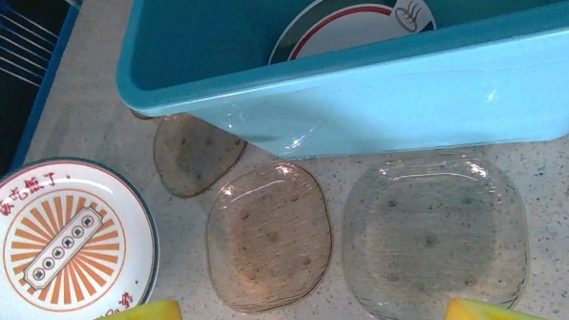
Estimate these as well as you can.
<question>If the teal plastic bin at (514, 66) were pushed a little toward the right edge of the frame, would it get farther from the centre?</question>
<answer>yes</answer>
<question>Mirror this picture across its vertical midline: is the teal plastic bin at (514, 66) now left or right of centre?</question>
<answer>left</answer>
